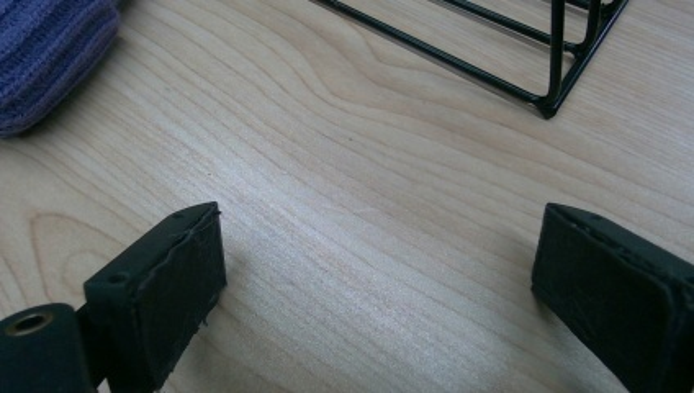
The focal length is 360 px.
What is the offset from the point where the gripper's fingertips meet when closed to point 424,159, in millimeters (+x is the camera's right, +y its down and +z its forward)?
(17, -18, 4)

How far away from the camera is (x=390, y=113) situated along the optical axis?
12.6 centimetres

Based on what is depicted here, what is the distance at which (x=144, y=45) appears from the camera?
14.5cm

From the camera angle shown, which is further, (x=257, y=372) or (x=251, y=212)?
(x=251, y=212)

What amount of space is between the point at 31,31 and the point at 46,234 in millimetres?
63

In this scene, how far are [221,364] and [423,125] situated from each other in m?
0.10

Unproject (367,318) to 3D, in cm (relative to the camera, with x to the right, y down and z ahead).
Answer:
(0.6, 3.2, 9.4)

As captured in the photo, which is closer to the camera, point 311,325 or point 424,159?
point 311,325

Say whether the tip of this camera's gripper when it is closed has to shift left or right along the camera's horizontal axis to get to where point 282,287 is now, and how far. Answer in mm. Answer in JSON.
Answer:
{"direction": "left", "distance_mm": 26}

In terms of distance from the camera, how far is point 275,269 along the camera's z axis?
10.0 centimetres

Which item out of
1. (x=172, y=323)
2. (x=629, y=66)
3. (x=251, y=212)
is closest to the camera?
(x=172, y=323)

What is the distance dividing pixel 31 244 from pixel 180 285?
72 millimetres

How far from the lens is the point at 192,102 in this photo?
13.0 centimetres

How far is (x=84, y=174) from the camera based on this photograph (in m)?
0.12

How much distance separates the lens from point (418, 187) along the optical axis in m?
0.11

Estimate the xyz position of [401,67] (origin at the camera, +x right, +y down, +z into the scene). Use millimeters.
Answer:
(21, -49, 136)

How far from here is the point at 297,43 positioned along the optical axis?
14.4 cm

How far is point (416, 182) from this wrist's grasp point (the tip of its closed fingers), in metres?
0.02

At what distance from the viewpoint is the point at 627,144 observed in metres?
0.12

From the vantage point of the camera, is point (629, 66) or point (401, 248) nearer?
point (401, 248)

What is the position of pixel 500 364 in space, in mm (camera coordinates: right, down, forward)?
(38, 42, 88)

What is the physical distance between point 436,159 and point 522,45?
69 mm

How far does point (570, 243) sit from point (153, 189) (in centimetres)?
11.5

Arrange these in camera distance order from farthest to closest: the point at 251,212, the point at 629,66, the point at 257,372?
the point at 629,66 → the point at 251,212 → the point at 257,372

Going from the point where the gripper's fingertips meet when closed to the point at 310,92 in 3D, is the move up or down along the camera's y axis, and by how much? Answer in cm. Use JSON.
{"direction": "up", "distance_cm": 4.5}

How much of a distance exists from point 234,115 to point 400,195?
0.213 feet

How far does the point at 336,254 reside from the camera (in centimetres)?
10.2
